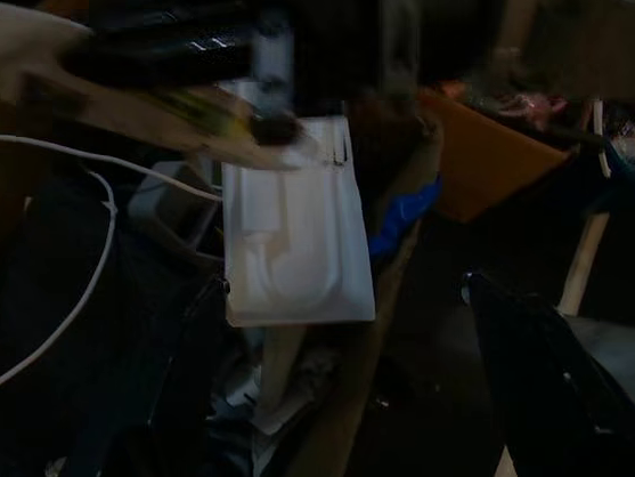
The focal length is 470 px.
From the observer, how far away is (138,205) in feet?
0.949

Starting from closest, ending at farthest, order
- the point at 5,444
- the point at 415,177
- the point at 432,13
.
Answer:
the point at 432,13 < the point at 5,444 < the point at 415,177

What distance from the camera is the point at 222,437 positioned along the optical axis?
0.361m

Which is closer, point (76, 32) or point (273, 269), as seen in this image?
point (76, 32)

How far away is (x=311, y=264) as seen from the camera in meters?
0.336

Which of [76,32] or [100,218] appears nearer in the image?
[76,32]

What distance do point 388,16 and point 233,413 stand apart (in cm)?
30.8

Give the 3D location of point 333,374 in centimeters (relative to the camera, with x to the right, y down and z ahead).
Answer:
(1.2, 10.4, 36.0)

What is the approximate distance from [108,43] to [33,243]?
0.220 meters

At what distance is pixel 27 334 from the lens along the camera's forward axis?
300mm

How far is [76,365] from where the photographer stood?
30.0 centimetres

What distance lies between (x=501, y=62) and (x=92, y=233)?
0.267m

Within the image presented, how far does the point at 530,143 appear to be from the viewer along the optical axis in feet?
2.496

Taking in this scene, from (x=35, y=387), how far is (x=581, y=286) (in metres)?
1.068

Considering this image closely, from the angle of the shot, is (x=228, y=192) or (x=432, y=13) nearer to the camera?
(x=432, y=13)

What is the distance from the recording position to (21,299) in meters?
0.306

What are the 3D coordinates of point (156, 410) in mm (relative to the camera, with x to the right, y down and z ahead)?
(-23, 25, 68)

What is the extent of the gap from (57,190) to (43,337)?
0.099m

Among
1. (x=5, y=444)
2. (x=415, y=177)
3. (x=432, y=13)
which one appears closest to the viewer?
(x=432, y=13)

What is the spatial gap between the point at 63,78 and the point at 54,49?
0.036 ft

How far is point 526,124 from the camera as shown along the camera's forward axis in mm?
769

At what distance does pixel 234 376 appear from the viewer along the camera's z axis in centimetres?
36.5

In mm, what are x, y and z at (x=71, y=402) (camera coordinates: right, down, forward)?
(-156, 103, 296)
